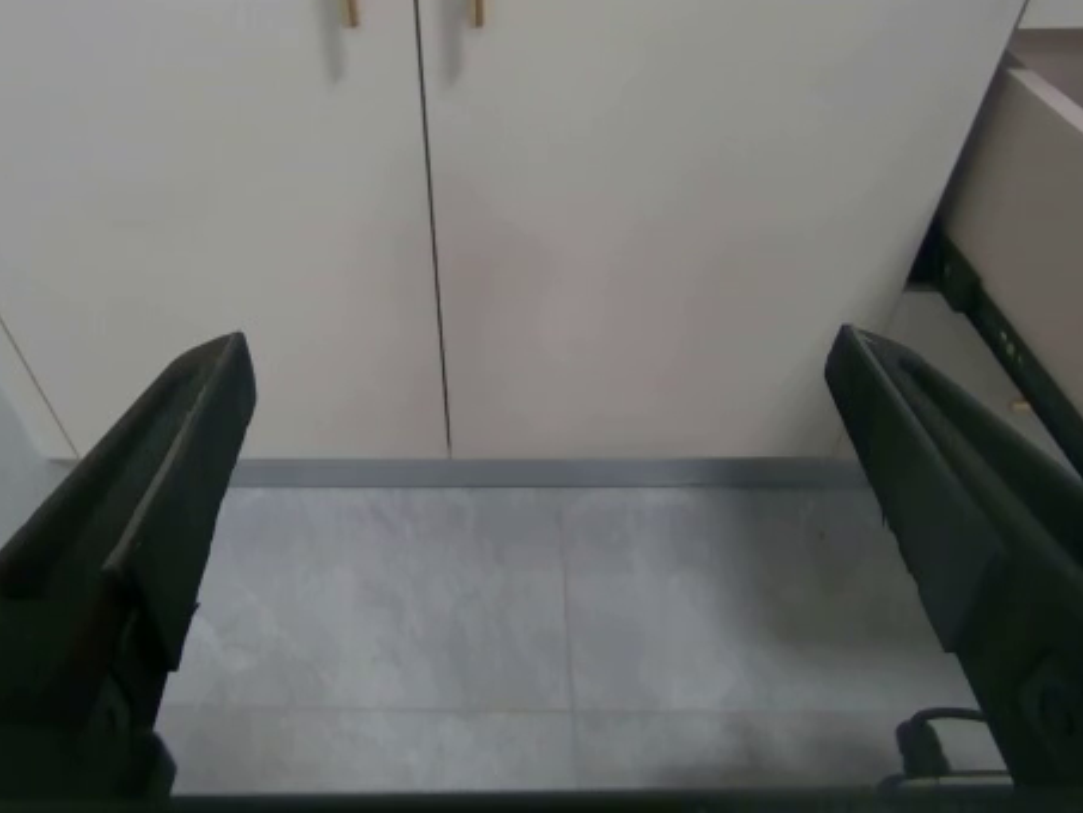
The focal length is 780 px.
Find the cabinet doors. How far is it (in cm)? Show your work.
Location: (441, 192)
Edge pixels: (433, 204), (935, 204)
Apparent size = 935 - 433 = 502 px
True size ~ 40.3 cm
Distance from the camera = focal length * true size / apparent size = 780 * 40.3 / 502 = 62.6 cm
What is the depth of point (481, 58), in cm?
53.7
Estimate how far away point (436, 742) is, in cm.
74.7
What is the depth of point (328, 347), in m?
0.736
